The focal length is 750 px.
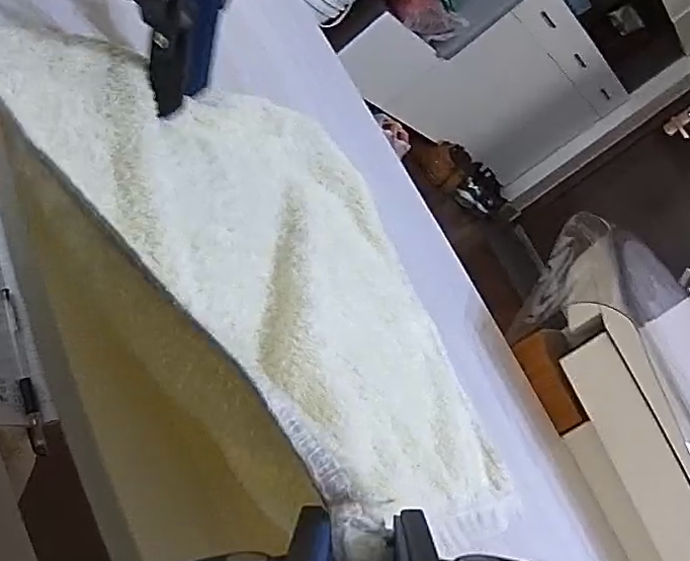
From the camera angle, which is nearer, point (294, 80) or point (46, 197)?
point (46, 197)

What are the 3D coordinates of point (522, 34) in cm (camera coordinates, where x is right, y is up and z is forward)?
(64.4, 91.1, 261.7)

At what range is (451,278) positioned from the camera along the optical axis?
1.698ft

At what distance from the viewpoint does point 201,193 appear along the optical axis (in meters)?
0.299

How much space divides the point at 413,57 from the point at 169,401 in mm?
2449

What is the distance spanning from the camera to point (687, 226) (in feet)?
10.484

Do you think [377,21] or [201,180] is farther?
[377,21]

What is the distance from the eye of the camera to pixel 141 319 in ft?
0.723

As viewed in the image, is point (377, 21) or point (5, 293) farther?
point (377, 21)

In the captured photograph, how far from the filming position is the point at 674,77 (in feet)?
10.516

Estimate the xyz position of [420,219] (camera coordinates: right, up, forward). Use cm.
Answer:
(5.4, 4.4, 54.1)

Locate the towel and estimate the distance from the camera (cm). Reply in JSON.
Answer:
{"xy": [252, 273], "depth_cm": 28.8}

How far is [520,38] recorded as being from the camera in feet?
8.609

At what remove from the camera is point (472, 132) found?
3070 mm

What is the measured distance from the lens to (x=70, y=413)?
20.1cm

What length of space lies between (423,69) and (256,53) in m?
2.208

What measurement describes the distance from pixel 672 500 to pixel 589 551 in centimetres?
7.5

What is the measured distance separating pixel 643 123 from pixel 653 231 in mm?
529
